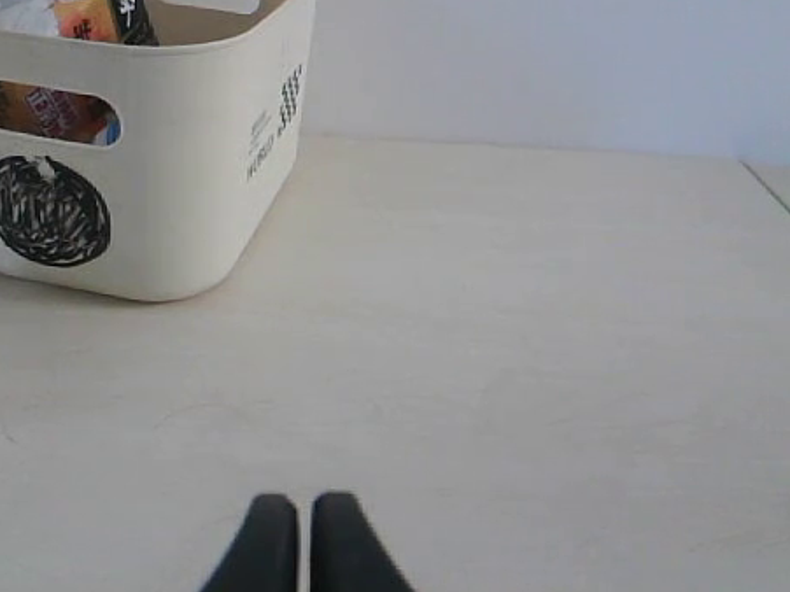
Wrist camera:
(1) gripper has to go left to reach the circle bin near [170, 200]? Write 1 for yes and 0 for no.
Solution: 1
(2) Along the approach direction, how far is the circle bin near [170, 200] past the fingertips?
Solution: The circle bin near [170, 200] is 315 mm ahead.
